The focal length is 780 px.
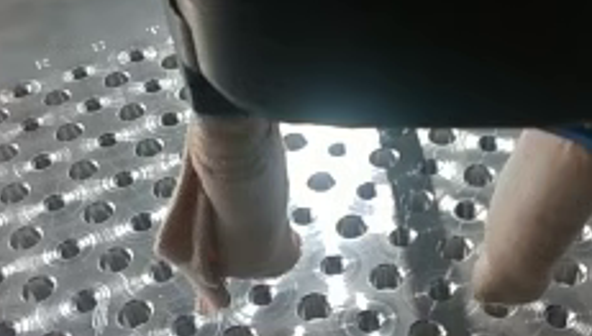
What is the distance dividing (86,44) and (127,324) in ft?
0.43

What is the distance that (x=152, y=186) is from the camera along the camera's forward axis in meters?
0.23

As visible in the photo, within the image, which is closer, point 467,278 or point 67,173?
point 467,278

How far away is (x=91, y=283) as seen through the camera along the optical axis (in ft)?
0.67

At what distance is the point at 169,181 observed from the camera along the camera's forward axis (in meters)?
0.23

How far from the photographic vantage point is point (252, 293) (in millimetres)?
196

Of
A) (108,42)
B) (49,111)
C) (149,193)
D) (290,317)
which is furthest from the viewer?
(108,42)

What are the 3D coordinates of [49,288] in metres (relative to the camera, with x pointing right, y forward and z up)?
(-0.064, 0.207, -0.031)

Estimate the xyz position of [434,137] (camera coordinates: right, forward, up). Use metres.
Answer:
(0.041, 0.231, 0.009)

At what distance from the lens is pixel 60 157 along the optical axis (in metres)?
0.24

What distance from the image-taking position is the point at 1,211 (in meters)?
0.23

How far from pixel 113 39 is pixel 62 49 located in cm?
1.8

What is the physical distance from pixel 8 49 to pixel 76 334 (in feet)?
0.45

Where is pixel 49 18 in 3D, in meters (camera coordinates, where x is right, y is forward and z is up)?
(-0.092, 0.304, 0.056)

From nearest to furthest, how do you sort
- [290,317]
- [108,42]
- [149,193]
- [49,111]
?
[290,317] → [149,193] → [49,111] → [108,42]

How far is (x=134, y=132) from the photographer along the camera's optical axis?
0.25m

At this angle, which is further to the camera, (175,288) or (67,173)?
(67,173)

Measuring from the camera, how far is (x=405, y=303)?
0.19m

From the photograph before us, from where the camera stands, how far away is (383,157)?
8.93 inches

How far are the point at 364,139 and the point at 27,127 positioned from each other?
111mm

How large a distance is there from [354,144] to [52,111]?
0.10m

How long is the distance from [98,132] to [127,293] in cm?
6.9
